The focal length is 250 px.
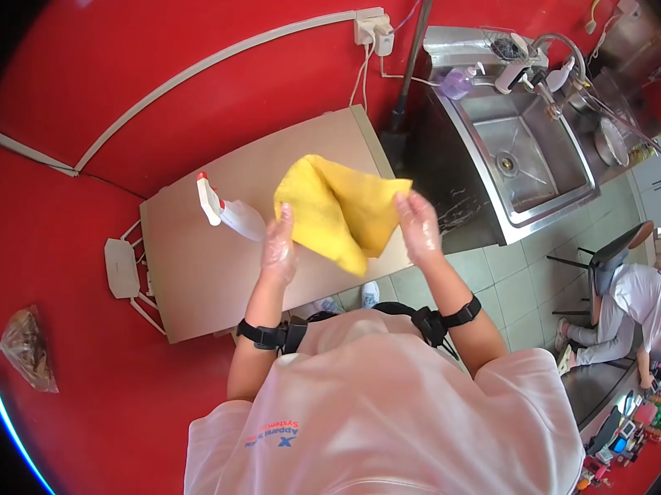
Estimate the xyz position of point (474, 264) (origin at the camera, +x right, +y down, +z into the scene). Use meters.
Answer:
(0.823, 0.099, 1.287)

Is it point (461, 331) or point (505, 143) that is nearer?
point (461, 331)

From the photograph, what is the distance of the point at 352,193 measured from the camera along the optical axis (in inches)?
15.13

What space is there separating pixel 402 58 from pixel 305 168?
0.565 metres

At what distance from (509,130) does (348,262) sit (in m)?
0.944

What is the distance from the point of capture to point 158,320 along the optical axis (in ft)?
2.151

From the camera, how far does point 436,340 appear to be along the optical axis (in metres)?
0.365

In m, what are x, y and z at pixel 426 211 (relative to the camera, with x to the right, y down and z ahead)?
(0.135, -0.051, 0.340)

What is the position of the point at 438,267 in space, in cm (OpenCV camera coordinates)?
(15.1, 2.8, 33.3)

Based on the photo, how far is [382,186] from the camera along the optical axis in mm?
348

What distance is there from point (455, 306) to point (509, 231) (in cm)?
40.0

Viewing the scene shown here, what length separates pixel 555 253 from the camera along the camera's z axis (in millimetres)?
1230

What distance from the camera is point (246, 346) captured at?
0.342 meters

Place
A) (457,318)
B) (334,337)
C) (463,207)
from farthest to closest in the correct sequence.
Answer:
(463,207) > (334,337) > (457,318)

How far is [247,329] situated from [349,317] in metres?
0.228

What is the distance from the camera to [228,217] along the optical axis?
0.450m

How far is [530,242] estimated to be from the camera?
4.051 feet

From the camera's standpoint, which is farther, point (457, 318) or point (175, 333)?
point (175, 333)

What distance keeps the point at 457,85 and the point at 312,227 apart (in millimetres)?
613

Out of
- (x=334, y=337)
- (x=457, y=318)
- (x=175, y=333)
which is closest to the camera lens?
(x=457, y=318)

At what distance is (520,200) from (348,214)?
2.461ft

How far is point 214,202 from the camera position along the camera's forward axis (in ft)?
1.313

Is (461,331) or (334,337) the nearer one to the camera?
(461,331)
